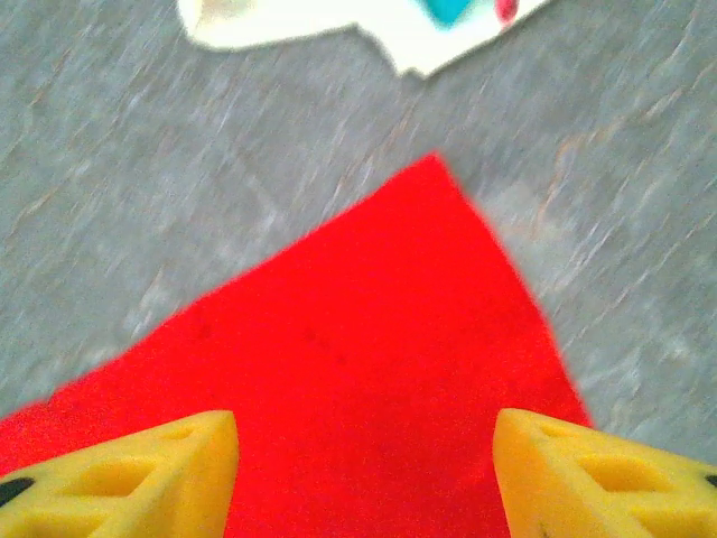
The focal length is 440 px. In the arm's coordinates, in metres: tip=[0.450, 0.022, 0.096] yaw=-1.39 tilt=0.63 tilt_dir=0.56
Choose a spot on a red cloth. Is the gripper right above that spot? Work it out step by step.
Red cloth: pixel (364, 355)
Going straight down, the gripper lands at: (416, 382)
Error right in the picture ≈ -0.020 m
Error up in the picture ≈ 0.010 m
Picture right, in the arm's axes = (cos(yaw), sin(yaw)) = (cos(-1.39), sin(-1.39)) = (0.180, -0.984)
Picture up, in the arm's axes = (-sin(yaw), cos(yaw)) = (0.984, 0.180)
Move = error right * picture right + error up * picture up = -0.020 * (0.180, -0.984) + 0.010 * (0.984, 0.180) = (0.006, 0.021) m
Target = tip + move = (0.450, 0.022) + (0.006, 0.021) = (0.456, 0.043) m
Distance to move = sqrt(0.006^2 + 0.021^2) = 0.022 m
Lined up (within 0.02 m)? 0.022 >= 0.02, so no
